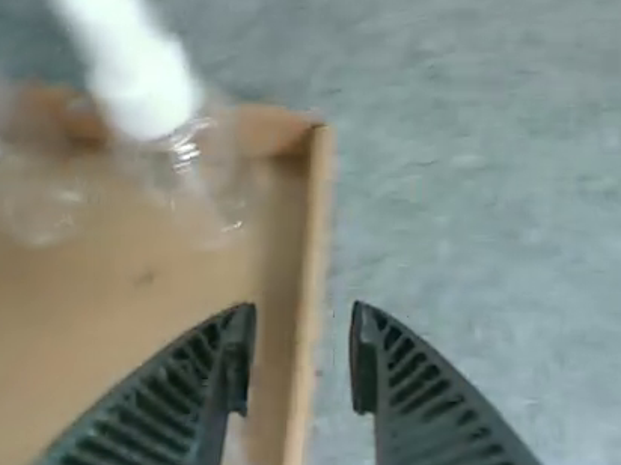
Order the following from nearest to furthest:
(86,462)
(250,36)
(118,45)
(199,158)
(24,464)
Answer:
1. (86,462)
2. (118,45)
3. (199,158)
4. (24,464)
5. (250,36)

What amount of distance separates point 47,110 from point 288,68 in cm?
10.0

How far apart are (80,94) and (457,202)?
15.6cm

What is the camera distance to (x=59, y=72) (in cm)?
29.6

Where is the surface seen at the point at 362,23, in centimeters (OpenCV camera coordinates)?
(2.3, -9.4, 29.9)

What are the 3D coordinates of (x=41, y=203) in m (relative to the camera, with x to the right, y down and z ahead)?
(-0.110, -0.012, 0.282)

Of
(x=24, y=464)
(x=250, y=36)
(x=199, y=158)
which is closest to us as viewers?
(x=199, y=158)

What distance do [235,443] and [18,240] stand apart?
0.392ft

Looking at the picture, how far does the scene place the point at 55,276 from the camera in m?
0.277

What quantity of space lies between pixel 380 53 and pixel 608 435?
181 mm

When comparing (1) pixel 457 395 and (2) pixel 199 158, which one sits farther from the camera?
(2) pixel 199 158

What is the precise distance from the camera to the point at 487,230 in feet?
0.918

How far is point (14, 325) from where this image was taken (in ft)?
0.897

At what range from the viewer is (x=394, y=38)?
29.8cm

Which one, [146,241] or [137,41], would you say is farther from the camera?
[146,241]

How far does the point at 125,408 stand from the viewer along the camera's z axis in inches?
3.81

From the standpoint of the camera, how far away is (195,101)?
0.186m

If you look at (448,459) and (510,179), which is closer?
(448,459)

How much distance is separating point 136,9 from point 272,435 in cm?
16.8

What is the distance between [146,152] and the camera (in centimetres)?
19.5

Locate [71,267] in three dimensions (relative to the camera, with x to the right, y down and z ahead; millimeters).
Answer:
(-96, 14, 277)

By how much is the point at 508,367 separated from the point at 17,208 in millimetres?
207

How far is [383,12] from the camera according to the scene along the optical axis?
0.300m
